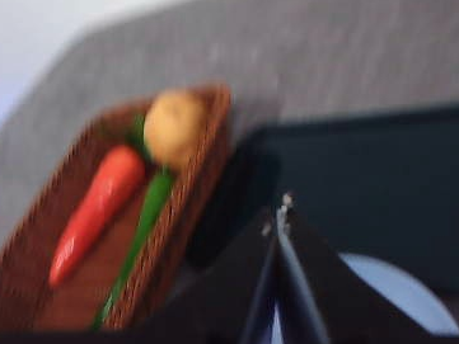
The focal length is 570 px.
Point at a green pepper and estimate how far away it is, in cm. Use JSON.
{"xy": [160, 184], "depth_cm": 50.8}
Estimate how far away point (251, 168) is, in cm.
52.4
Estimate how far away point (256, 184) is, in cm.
50.5
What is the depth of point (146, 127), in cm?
50.8
